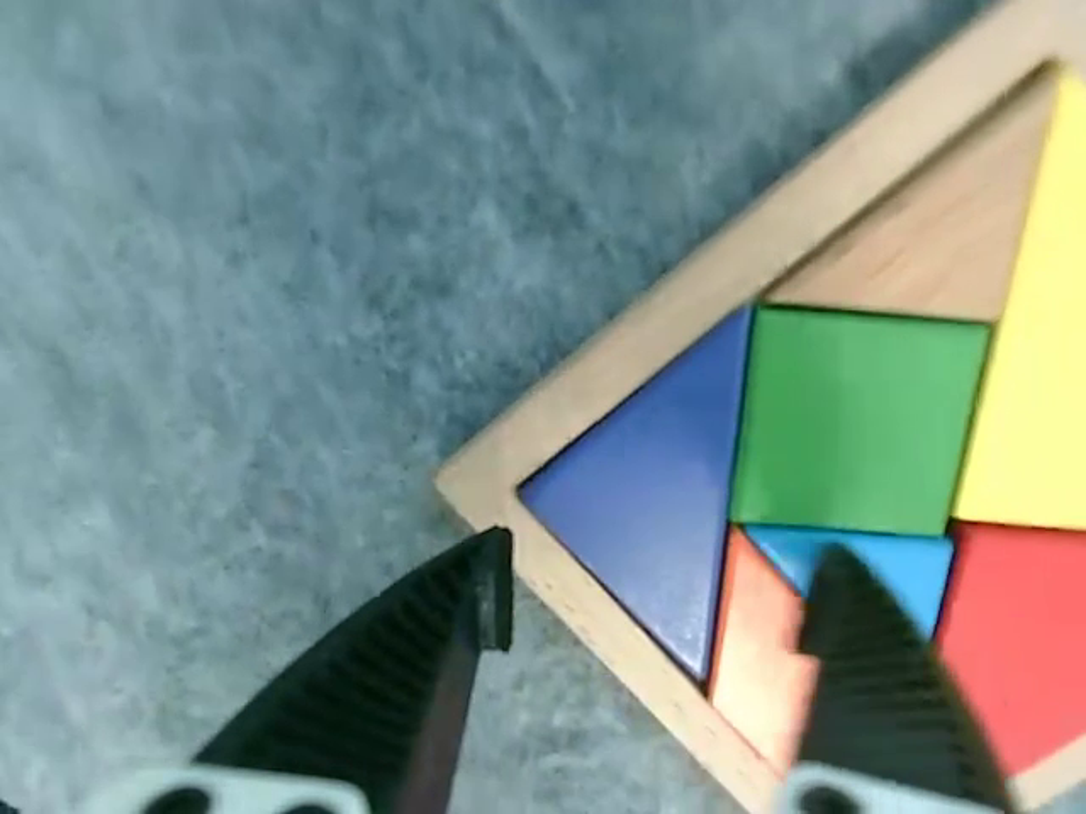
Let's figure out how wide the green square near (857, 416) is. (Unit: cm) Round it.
4 cm
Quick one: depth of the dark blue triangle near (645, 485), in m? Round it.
0.12 m
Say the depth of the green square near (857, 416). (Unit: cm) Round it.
12 cm
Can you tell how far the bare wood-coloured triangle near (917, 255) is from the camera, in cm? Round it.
11 cm
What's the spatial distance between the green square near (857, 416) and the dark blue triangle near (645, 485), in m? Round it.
0.03 m
